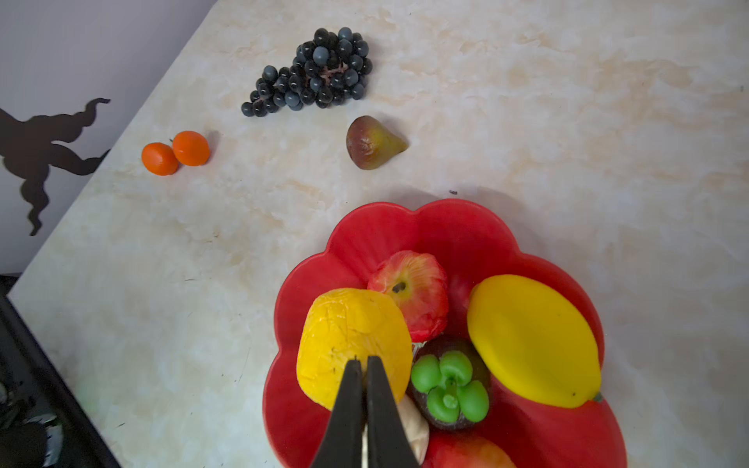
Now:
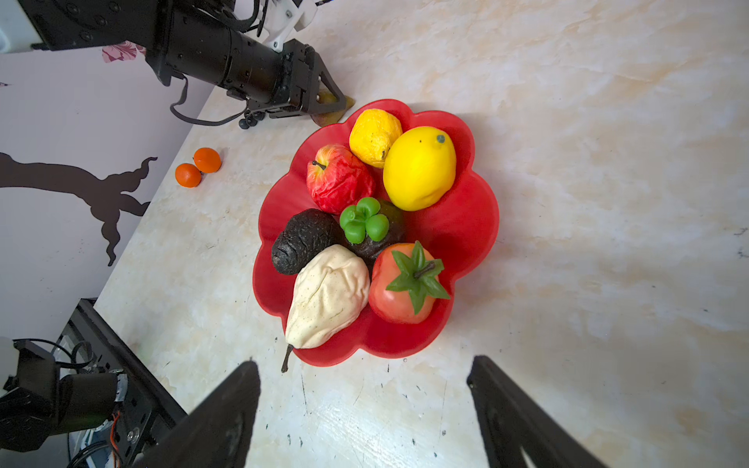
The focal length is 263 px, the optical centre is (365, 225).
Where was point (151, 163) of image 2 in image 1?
[100, 106]
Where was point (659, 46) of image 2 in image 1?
out of view
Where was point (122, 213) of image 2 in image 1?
[53, 169]
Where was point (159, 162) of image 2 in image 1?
[113, 107]
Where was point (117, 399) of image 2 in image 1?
[47, 463]
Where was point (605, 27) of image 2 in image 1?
out of view
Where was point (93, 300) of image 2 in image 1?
[8, 280]
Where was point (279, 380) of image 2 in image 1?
out of view
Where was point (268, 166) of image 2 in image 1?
[279, 191]
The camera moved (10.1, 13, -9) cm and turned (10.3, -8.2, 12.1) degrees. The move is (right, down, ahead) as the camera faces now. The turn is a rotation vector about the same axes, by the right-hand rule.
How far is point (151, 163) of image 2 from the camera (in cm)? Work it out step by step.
In image 1: (100, 106)
Lens distortion: small, but non-square pixels can throw off triangulation
Depth ~ 63.0 cm
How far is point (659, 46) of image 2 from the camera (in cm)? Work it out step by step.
In image 1: out of view, so can't triangulate
Depth ~ 23.5 cm
